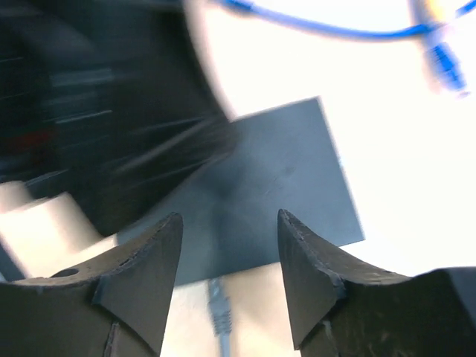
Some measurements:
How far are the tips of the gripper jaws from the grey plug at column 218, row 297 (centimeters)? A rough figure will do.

7 centimetres

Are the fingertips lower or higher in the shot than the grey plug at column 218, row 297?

higher

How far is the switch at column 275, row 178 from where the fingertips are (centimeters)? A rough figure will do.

6 centimetres

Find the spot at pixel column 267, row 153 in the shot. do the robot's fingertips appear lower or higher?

lower

